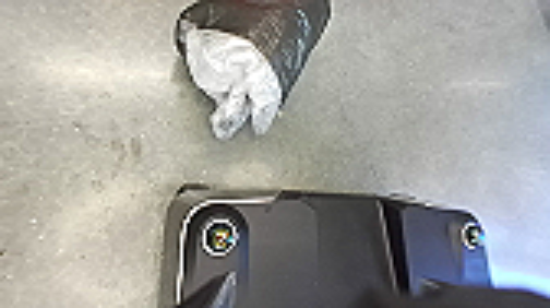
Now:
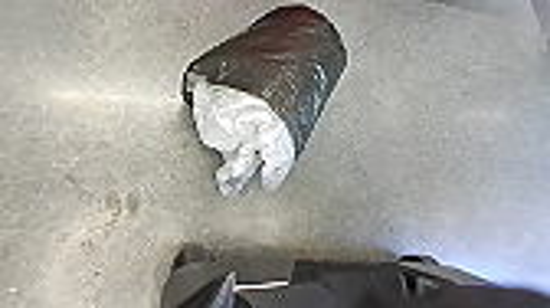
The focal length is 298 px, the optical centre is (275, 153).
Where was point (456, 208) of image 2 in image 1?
[439, 156]
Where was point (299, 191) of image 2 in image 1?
[289, 139]
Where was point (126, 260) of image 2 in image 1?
[132, 197]
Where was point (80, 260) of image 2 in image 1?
[91, 197]
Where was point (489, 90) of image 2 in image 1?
[475, 45]
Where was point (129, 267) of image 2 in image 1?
[135, 203]
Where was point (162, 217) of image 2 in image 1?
[163, 160]
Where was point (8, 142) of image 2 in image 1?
[18, 91]
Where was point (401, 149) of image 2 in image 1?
[386, 101]
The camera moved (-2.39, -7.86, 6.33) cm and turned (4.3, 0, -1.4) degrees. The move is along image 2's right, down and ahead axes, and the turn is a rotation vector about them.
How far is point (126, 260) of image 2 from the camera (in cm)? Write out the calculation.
Same point in image 1: (132, 197)
Lens distortion: small
With the camera's turn undone = (132, 197) rotated by (-4.3, 0, 1.4) degrees = (129, 217)
Parallax in y = 217 - 260 = -43 px
Pixels from centre = 217 - 153 = 64 px
Depth = (focal length * move down - pixels from centre * move ahead) / parallax = (298 * (-7.86) - 64 * 6.33) / (-43) = (-2342.28 - 405.12) / (-43) = -2747.4 / (-43) = 63.9 cm
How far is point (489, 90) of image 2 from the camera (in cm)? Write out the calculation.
Same point in image 1: (475, 45)
Lens distortion: small
With the camera's turn undone = (475, 45) rotated by (-4.3, 0, 1.4) degrees = (473, 74)
Parallax in x = 473 - 489 = -16 px
Pixels from centre = 473 - 275 = 198 px
Depth = (focal length * move right - pixels from centre * move ahead) / parallax = (298 * (-2.39) - 198 * 6.33) / (-16) = (-712.22 - 1253.34) / (-16) = -1965.56 / (-16) = 122.8 cm
